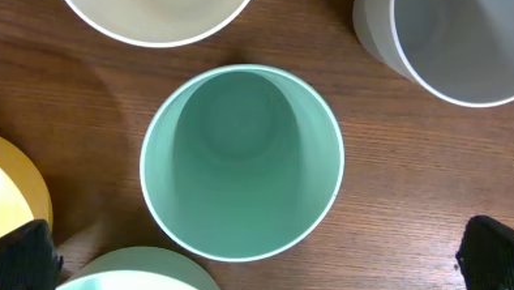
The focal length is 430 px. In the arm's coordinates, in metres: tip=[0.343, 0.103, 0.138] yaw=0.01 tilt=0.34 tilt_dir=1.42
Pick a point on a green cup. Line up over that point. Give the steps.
Green cup: at (243, 150)
Where the gripper would land: (246, 120)
Gap right in the image ~ -0.002 m
Gap up in the image ~ -0.017 m
Image right, in the arm's axes = (cos(yaw), sin(yaw)) = (cos(0.01), sin(0.01)) = (1.000, 0.010)
Image up, in the arm's axes = (-sin(yaw), cos(yaw)) = (-0.010, 1.000)
Move = gap right * image right + gap up * image up = -0.002 * (1.000, 0.010) + (-0.017) * (-0.010, 1.000) = (-0.002, -0.017) m
Goal = tip + move = (0.343, 0.103) + (-0.002, -0.017) = (0.341, 0.086) m
Length of the move = sqrt((-0.002)**2 + (-0.017)**2) = 0.017 m
Lined up to begin with (within 0.02 m)? 0.017 < 0.02, so yes
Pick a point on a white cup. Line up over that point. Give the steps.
White cup: at (468, 0)
Where the gripper would land: (246, 120)
Gap right in the image ~ 0.116 m
Gap up in the image ~ 0.068 m
Image right, in the arm's axes = (cos(yaw), sin(yaw)) = (cos(0.01), sin(0.01)) = (1.000, 0.010)
Image up, in the arm's axes = (-sin(yaw), cos(yaw)) = (-0.010, 1.000)
Move = gap right * image right + gap up * image up = 0.116 * (1.000, 0.010) + 0.068 * (-0.010, 1.000) = (0.115, 0.069) m
Goal = tip + move = (0.343, 0.103) + (0.115, 0.069) = (0.458, 0.172) m
Length of the move = sqrt(0.115**2 + 0.069**2) = 0.134 m
Lined up to begin with (within 0.02 m)? 0.134 >= 0.02, so no
